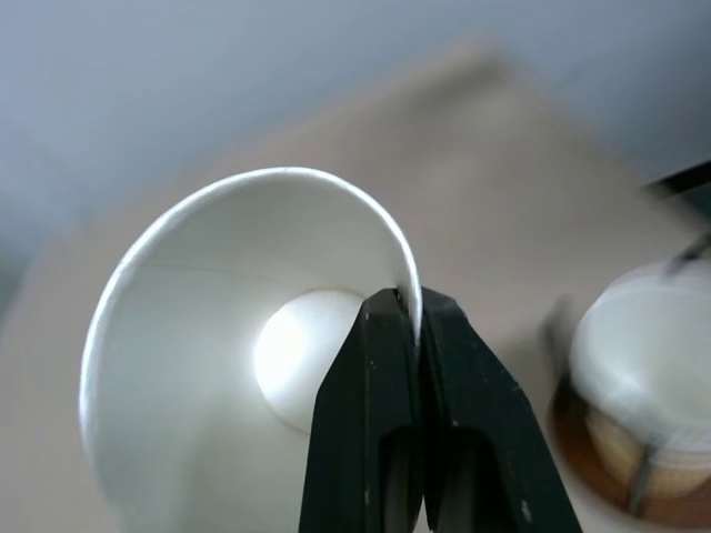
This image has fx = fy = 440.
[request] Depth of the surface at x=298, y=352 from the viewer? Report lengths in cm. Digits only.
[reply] 14.4
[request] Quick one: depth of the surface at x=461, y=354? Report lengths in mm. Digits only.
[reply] 68
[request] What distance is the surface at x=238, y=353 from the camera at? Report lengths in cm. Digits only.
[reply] 14.0
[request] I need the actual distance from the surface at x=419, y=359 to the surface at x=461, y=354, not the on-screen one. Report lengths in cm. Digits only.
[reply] 0.8
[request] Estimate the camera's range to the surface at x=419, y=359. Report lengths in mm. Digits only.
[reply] 72
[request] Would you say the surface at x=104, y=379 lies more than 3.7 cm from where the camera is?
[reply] Yes
